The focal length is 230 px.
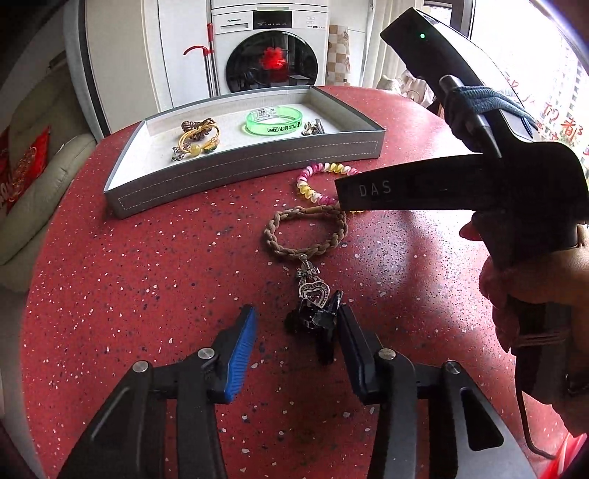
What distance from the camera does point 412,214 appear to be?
18.4cm

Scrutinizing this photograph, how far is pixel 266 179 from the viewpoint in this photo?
0.204m

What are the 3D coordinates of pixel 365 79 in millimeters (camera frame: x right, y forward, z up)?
(392, 976, 982)

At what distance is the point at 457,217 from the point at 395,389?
0.201 m

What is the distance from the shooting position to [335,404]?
10.0 cm

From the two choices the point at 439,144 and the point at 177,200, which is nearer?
the point at 177,200

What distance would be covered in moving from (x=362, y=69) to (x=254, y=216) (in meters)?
1.589

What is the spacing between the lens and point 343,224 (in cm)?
16.3

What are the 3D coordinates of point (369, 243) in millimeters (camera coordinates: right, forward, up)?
(54, 164, 7)

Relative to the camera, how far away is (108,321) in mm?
118

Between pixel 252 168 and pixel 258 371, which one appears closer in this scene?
pixel 258 371

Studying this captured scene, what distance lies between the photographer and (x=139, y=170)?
22.3 centimetres

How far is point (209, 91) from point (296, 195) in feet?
3.222

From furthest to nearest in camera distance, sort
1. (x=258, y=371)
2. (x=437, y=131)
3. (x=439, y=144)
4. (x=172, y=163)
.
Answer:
(x=437, y=131) > (x=439, y=144) > (x=172, y=163) > (x=258, y=371)

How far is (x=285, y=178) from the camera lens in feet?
0.678

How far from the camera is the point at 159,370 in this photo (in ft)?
0.218

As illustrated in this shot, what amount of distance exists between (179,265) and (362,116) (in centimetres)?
25.8

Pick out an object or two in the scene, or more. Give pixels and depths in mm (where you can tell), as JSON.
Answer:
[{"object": "brown braided bracelet", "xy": [274, 240]}, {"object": "silver heart charm", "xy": [314, 286], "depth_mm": 136}, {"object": "washing machine", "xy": [271, 48]}]
